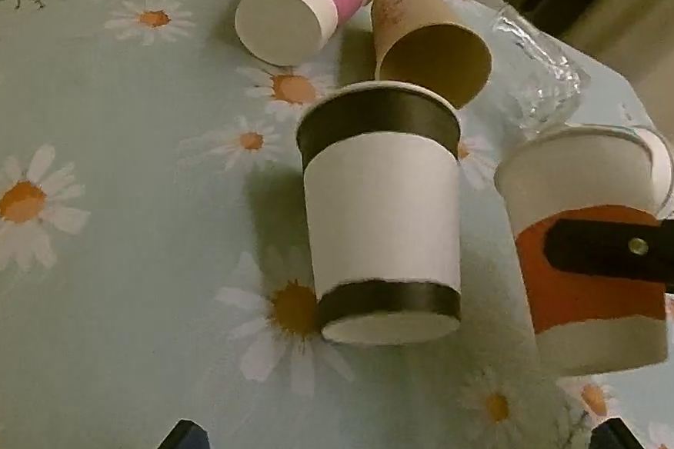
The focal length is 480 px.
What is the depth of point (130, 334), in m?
0.156
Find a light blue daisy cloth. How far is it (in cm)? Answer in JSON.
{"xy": [47, 227], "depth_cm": 15.3}
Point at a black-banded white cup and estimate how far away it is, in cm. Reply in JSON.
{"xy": [381, 165], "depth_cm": 16.8}
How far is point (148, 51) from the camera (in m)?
0.211
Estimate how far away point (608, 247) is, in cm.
14.6
